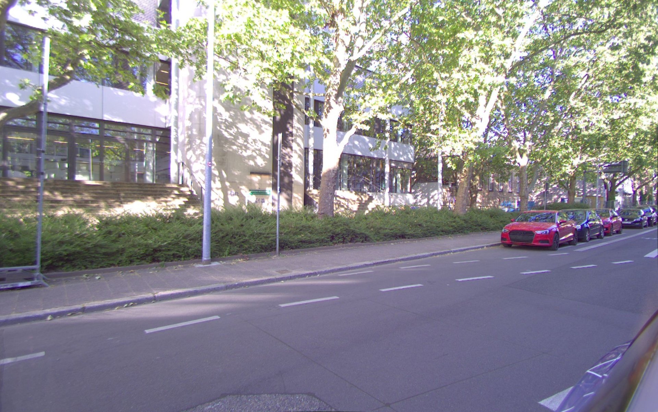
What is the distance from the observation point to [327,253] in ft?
32.0

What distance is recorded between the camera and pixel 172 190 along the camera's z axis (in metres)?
15.4

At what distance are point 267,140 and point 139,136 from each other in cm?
1093

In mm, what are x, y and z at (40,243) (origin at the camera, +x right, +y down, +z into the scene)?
(-4912, 694, 5880)

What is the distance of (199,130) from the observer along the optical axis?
16.5 metres

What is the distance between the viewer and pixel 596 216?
15600 mm

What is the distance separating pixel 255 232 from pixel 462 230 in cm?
1061

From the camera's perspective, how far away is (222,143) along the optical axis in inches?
659

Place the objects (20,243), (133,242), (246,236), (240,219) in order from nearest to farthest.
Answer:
(20,243)
(133,242)
(246,236)
(240,219)

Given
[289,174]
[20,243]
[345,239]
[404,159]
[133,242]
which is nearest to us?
[20,243]

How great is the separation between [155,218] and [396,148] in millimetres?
27207

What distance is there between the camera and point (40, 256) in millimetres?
5882

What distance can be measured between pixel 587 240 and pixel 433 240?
772 cm

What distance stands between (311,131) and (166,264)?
49.8 ft

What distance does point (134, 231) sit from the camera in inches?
306

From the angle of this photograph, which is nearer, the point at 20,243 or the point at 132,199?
the point at 20,243

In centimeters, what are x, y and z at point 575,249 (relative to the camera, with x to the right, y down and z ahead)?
(881, 159, 1195)

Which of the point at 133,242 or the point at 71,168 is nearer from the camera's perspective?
the point at 133,242

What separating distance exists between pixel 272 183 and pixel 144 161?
7.90 m

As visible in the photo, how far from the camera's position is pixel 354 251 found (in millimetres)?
10174

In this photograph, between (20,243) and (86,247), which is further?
(86,247)

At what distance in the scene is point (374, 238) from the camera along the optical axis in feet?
39.5

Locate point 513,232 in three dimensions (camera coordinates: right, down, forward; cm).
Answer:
(699, 107, 1258)
